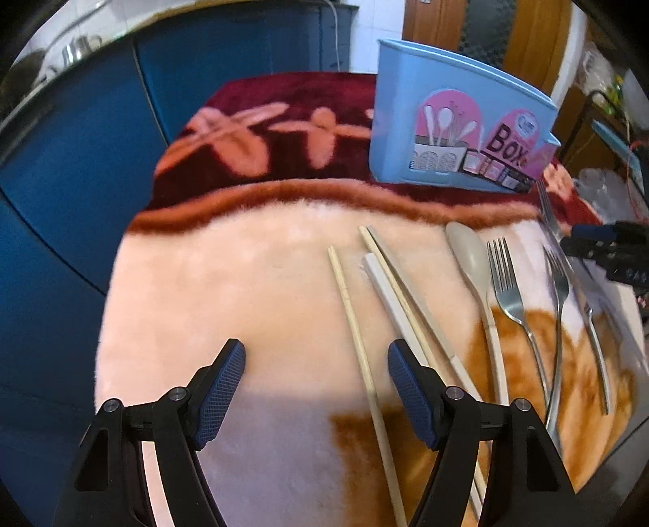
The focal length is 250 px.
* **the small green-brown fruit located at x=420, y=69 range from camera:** small green-brown fruit not found
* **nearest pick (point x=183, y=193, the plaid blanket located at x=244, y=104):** plaid blanket not found
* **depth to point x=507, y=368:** 4.2 inches
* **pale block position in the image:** not in view
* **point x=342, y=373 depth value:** 4.4 inches
